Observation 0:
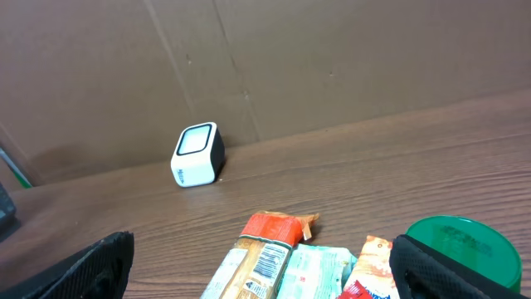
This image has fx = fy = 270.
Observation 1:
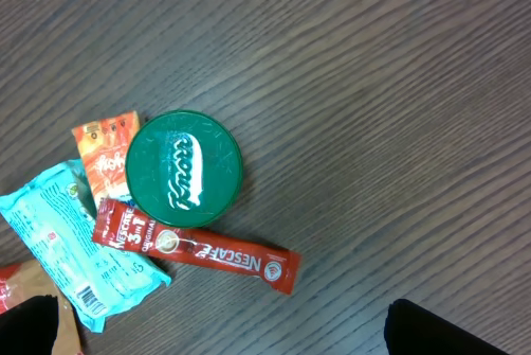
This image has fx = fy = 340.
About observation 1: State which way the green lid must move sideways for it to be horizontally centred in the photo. Right
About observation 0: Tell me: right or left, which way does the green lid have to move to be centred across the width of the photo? Left
